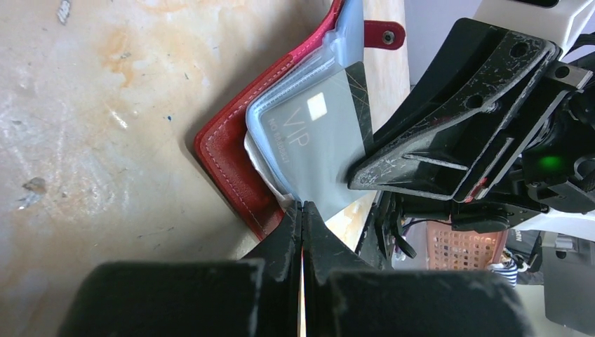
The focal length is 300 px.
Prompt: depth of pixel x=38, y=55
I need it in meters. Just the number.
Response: 0.067

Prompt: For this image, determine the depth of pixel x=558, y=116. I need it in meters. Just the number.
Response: 0.210

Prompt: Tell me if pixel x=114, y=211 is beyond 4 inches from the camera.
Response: no

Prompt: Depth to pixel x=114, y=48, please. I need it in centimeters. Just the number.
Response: 8.2

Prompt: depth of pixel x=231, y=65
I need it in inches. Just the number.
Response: 4.9

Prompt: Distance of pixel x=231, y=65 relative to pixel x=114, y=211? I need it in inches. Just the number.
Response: 2.8

